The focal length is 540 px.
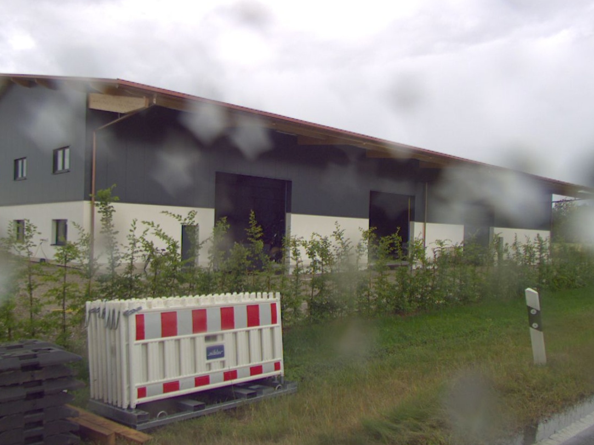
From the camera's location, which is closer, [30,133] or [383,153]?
[30,133]

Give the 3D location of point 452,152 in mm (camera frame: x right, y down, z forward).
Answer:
(10018, -4322, 36979)

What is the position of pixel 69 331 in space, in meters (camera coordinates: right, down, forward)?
(-3.12, 1.45, 7.15)

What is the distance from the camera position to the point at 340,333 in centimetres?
979

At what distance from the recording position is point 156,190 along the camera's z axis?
26301mm

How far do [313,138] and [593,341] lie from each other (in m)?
25.8

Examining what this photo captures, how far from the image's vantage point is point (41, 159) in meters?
27.0

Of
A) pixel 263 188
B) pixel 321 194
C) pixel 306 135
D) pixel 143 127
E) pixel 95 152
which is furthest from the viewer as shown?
pixel 263 188

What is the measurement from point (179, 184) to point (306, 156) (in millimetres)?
9735

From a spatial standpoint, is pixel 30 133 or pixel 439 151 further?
pixel 439 151

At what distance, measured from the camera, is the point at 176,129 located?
2723 centimetres

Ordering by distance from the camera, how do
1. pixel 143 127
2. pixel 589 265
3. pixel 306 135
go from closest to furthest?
1. pixel 589 265
2. pixel 143 127
3. pixel 306 135

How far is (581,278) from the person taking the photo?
20.7 meters

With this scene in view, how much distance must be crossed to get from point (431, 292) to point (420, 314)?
1.27 metres

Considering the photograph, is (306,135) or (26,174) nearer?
(26,174)

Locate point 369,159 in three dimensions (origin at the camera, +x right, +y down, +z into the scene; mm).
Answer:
(4922, -4236, 39105)

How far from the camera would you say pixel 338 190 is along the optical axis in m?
36.7

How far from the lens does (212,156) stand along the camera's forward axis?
2889cm

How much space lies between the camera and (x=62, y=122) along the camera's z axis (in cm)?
2540

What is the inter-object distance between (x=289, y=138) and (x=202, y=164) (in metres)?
6.88

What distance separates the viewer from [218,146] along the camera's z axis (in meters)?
29.2

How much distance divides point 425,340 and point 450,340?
1.46 feet

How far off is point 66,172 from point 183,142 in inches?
237
